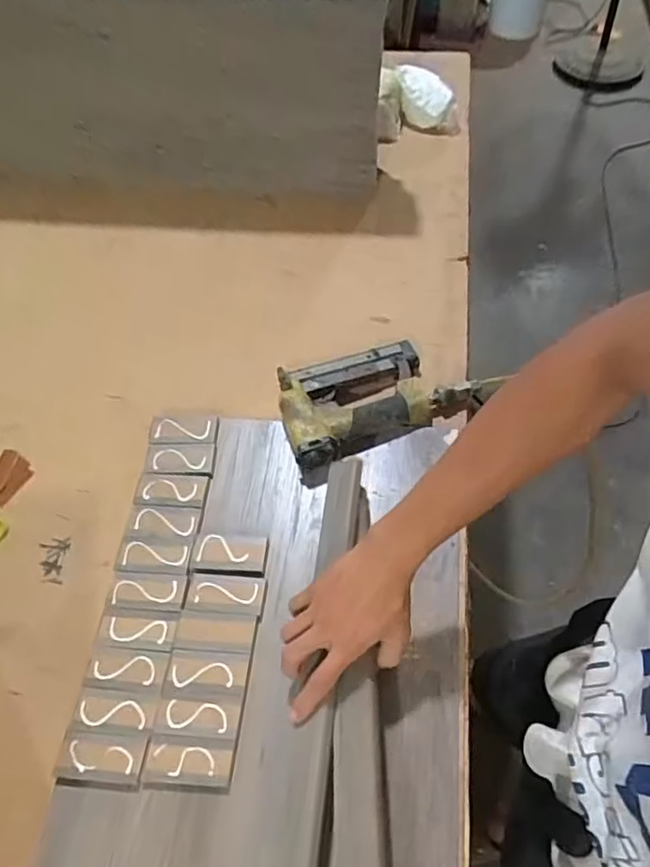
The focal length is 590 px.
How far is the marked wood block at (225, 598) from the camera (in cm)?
62.0
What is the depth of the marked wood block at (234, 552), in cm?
63.9
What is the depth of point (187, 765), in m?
0.543
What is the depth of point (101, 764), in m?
0.543
